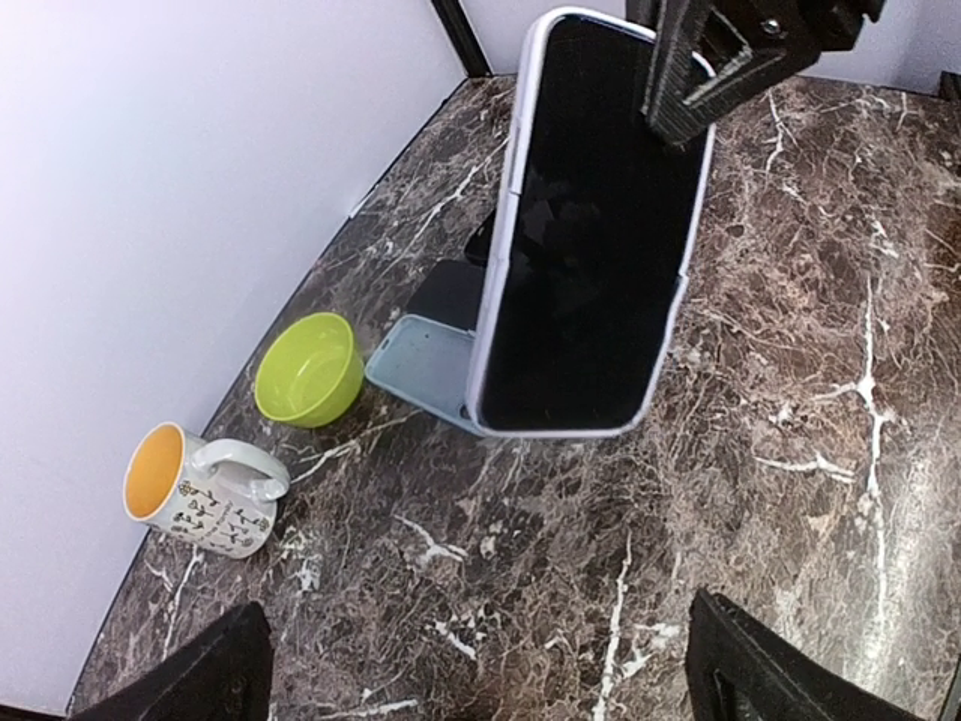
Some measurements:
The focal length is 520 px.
Tell me the gap between the fingertips and the white phone case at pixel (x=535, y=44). I need it in inches. Round it.
=> 6
Right or left: which way to slide the gripper toward the white-rimmed phone?
=> right
If the end effector travels 7 inches straight along where it's pointed, does it stop short of the white-rimmed phone? Answer yes or no.
=> No
